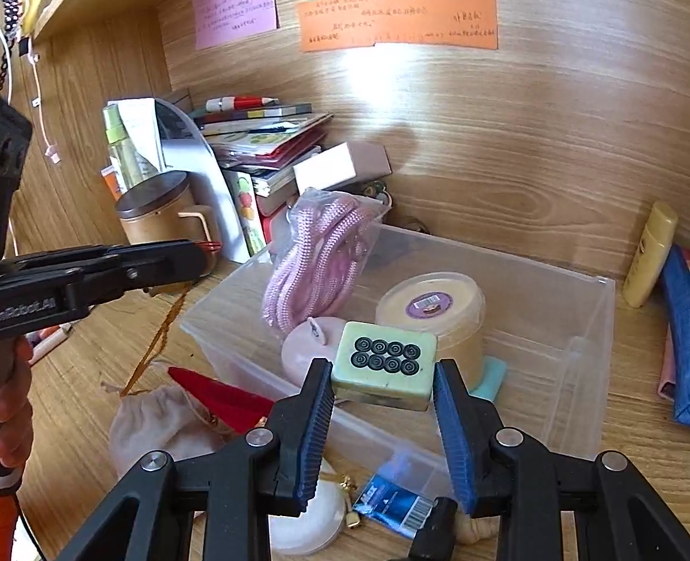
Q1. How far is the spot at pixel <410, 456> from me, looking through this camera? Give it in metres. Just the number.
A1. 0.137

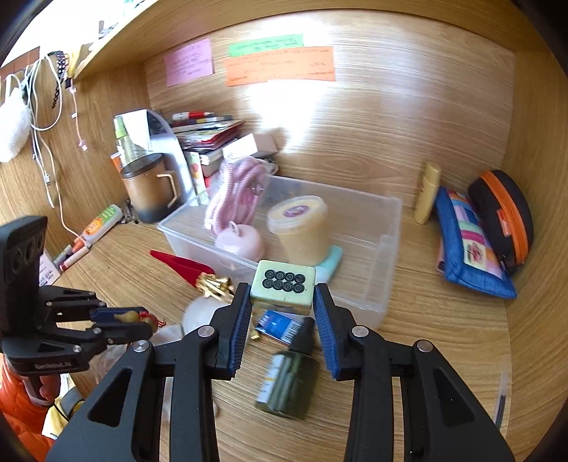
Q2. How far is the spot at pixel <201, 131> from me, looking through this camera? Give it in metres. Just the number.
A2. 0.340

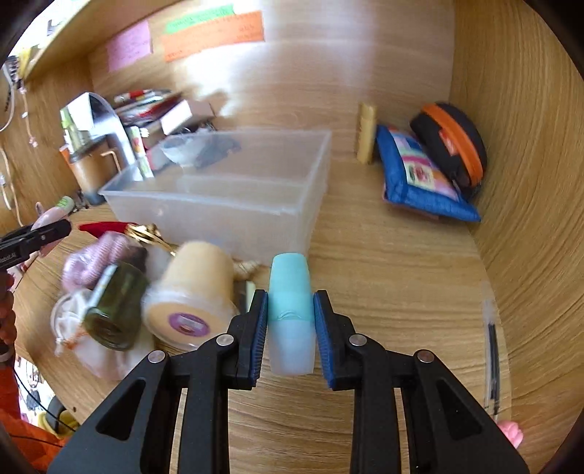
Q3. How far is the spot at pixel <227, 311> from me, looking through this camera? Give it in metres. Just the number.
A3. 0.130

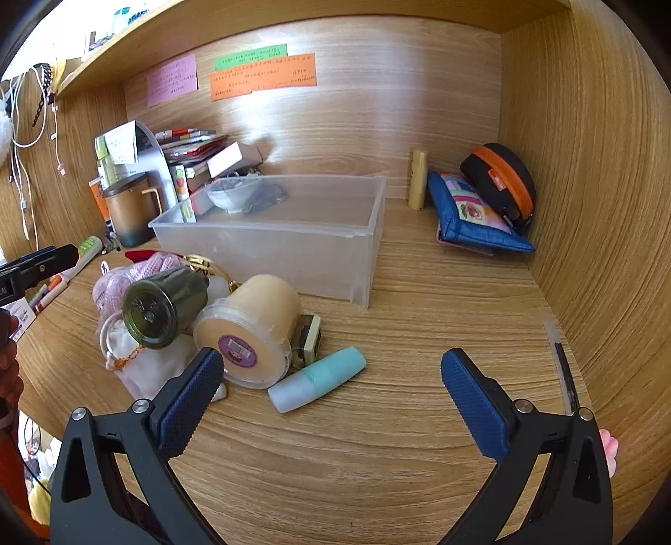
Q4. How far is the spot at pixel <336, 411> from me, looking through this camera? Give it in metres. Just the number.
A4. 0.158

